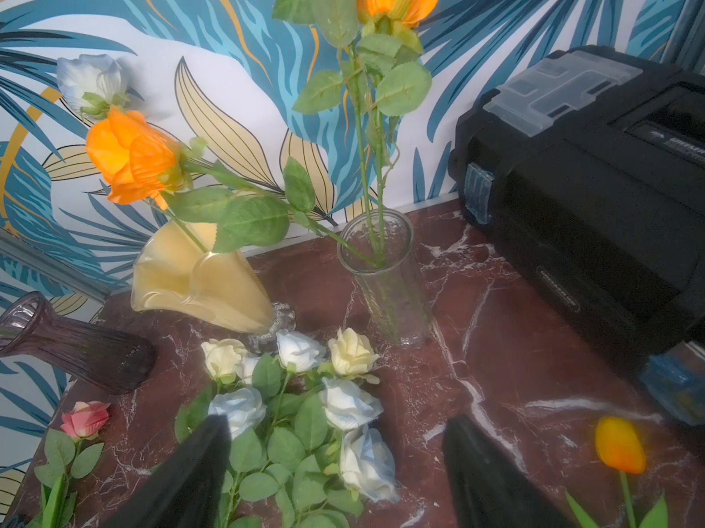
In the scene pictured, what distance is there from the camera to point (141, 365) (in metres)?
0.54

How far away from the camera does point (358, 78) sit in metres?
0.24

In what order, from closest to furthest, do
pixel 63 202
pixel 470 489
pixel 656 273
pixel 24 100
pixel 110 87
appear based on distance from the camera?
1. pixel 470 489
2. pixel 656 273
3. pixel 110 87
4. pixel 24 100
5. pixel 63 202

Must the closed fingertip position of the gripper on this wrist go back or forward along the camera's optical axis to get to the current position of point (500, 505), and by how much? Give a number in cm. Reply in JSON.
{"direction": "back", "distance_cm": 2.7}

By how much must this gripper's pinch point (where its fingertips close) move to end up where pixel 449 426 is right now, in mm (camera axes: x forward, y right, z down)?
(1, 36, -2)

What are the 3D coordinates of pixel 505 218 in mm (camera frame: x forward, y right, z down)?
(376, 185, -53)

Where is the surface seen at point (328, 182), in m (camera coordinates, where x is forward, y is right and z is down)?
(0.553, -0.047, -0.144)

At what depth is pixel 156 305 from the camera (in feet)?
1.07

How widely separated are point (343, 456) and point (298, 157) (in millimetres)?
423

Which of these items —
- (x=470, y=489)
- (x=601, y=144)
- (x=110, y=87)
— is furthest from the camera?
(x=110, y=87)

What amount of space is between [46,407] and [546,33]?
112.5cm

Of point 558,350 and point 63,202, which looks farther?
point 63,202

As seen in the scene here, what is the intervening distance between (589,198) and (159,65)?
530 mm

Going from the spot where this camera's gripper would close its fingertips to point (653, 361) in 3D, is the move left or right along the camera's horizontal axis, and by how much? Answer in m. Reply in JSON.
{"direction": "right", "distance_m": 0.250}

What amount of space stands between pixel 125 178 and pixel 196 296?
14.3 cm

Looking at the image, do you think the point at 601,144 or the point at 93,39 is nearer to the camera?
the point at 601,144

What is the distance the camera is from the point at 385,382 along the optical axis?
41.9 cm

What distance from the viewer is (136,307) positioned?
319 millimetres

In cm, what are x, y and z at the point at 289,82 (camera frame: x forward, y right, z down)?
(42.1, -9.3, -24.5)

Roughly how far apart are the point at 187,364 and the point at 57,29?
497 mm

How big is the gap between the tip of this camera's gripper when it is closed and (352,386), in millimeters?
291

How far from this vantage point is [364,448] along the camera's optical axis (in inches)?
12.97

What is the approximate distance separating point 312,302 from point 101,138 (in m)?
0.38

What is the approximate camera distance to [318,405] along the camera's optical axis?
382 mm

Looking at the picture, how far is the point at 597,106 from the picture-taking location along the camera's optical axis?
0.32 m

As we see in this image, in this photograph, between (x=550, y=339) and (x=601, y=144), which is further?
(x=550, y=339)

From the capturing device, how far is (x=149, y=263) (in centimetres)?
36.5
